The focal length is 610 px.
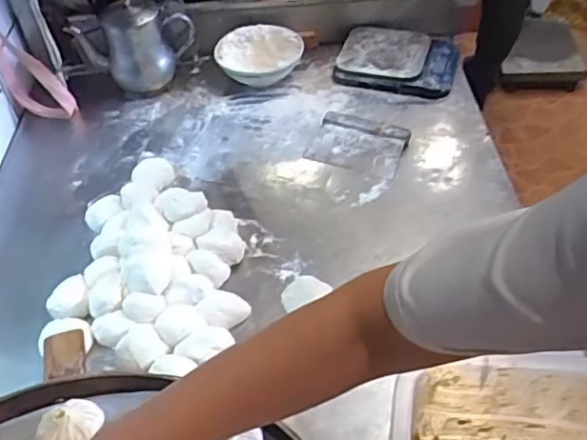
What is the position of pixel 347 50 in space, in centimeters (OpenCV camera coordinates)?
(9.7, -30.9, 110.4)

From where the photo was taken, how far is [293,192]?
2.959 ft

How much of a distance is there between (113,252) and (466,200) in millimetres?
498

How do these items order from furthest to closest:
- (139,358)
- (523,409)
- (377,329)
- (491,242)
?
1. (139,358)
2. (523,409)
3. (377,329)
4. (491,242)

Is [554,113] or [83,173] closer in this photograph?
[83,173]

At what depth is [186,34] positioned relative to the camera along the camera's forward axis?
43.47 inches

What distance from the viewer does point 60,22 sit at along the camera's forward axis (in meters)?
1.109

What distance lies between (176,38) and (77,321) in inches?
22.90

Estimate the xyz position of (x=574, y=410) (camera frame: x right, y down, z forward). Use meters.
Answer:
(0.266, 0.181, 0.585)

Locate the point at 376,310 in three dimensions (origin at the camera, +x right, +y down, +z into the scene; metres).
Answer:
(0.057, 0.063, 0.420)

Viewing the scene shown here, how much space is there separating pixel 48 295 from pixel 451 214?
0.562 m

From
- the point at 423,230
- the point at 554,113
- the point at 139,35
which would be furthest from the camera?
the point at 554,113

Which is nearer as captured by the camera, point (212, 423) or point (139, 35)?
point (212, 423)

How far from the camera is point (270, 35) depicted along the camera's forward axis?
1.134 metres

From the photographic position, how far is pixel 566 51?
2.402m

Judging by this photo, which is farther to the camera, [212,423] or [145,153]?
[145,153]

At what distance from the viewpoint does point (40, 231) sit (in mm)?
882

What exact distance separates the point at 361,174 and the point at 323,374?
0.525 m

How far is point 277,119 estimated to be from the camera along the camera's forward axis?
1.031 m

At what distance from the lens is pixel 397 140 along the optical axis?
947mm

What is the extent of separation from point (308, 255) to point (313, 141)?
0.229m

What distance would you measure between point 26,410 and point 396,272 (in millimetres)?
421

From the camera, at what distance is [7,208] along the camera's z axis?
0.921 metres
